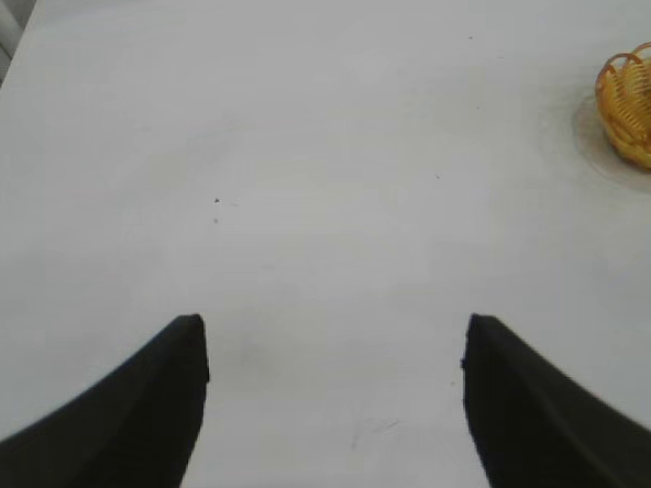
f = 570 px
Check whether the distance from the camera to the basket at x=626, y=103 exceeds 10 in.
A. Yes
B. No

A. Yes

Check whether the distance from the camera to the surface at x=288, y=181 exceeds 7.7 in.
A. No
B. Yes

B. Yes

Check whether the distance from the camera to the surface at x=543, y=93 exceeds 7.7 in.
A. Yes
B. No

A. Yes

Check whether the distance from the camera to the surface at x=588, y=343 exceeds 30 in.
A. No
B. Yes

A. No

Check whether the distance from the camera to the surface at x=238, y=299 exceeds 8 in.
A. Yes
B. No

A. Yes

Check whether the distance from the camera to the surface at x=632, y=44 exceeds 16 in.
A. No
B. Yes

B. Yes

